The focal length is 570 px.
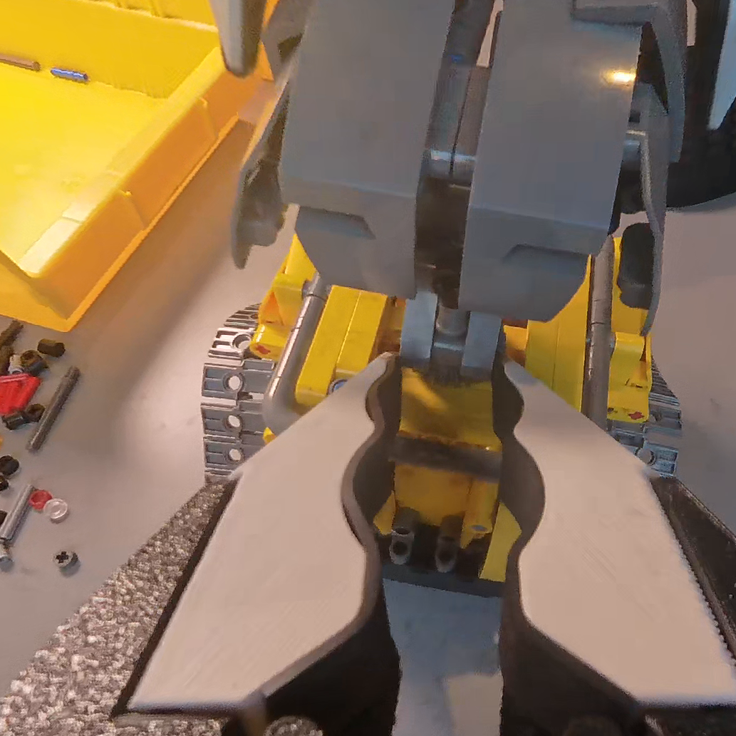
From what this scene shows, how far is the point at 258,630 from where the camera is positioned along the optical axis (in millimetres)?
71

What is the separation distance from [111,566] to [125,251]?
0.537ft

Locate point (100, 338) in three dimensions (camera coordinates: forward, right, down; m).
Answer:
(0.313, -0.127, -0.011)

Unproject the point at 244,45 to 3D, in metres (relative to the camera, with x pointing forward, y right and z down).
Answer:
(0.131, -0.023, -0.065)

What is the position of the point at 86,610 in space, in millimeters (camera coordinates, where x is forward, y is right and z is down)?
(77, -35, 32)

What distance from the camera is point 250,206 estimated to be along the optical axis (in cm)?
11.8

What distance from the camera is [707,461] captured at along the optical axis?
247mm

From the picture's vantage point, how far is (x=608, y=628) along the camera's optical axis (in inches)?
2.53

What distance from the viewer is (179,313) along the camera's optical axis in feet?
1.05

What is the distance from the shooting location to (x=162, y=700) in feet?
0.21

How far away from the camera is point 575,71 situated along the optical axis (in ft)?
0.31

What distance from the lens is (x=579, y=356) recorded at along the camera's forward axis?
0.491 ft

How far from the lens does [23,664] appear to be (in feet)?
0.74
